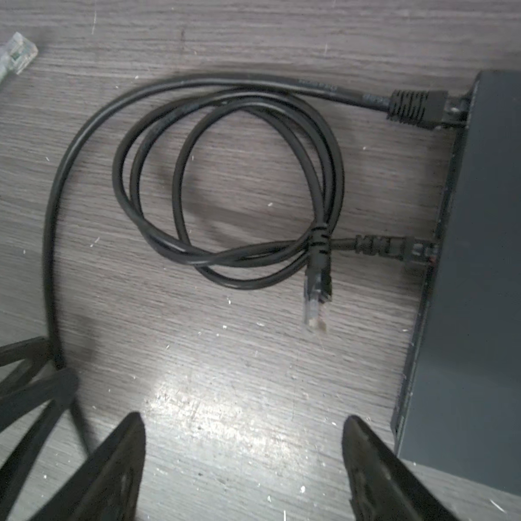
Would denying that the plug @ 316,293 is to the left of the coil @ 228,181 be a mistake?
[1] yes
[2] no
[2]

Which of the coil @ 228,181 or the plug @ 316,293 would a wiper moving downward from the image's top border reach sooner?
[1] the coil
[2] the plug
[1]

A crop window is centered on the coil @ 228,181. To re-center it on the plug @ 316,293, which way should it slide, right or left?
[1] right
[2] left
[1]

